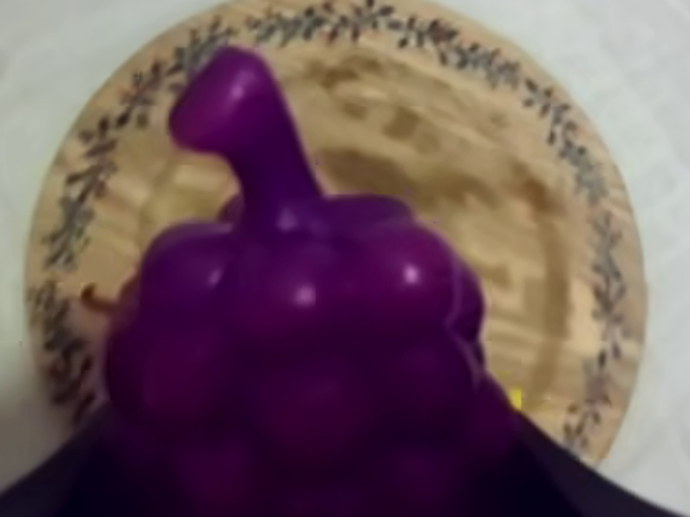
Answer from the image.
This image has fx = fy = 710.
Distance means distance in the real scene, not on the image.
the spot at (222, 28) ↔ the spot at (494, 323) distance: 8 inches
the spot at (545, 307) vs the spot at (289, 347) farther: the spot at (545, 307)
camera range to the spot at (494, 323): 14 inches
